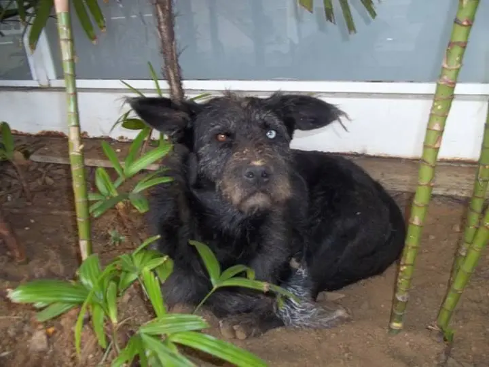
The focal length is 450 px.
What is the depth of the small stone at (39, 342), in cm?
63.5
